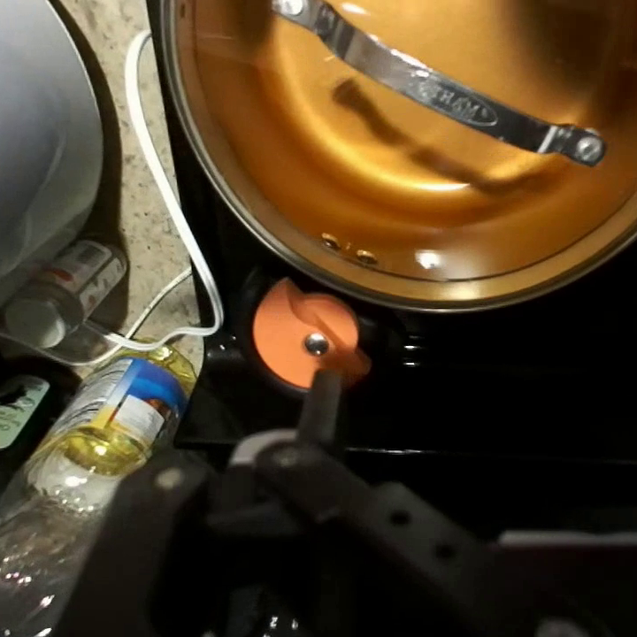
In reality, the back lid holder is 6.2 cm wide.
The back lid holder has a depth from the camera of 31.0 cm.
